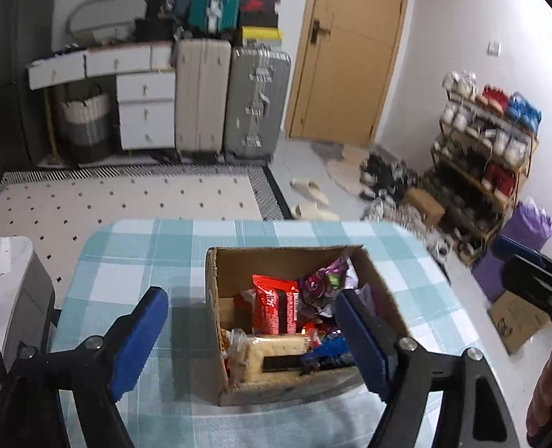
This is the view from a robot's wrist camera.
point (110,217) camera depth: 40.8 inches
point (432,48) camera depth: 60.6 inches
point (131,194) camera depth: 46.9 inches
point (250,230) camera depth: 18.4 inches
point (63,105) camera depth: 41.6 inches
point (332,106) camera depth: 83.7 inches
